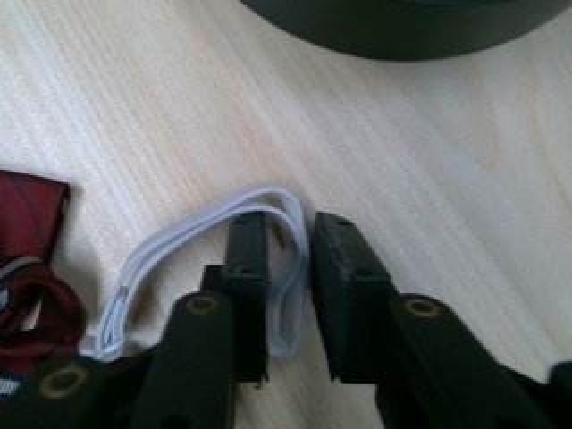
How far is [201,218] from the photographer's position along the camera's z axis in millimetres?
107

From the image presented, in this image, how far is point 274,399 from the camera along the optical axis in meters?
0.111

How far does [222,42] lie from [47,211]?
2.77 inches

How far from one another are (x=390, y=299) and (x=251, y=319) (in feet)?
0.082

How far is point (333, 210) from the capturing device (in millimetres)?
114

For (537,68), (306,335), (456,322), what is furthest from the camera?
(537,68)

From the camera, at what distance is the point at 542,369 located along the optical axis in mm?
117

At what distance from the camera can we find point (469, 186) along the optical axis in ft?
0.388

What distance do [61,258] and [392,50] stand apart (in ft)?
0.363

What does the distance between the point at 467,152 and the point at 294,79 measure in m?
0.055

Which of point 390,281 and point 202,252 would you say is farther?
point 202,252

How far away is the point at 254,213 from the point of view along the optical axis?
0.100 m

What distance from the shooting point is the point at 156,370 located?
0.052 metres

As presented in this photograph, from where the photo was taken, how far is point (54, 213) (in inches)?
4.06

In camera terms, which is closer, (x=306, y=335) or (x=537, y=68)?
(x=306, y=335)

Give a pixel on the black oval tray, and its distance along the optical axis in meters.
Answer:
(408,34), 0.100 meters

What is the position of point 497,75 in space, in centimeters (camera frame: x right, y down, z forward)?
(6.2, -4.1, 12.0)

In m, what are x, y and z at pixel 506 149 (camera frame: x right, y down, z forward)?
(0.064, -0.019, 0.120)
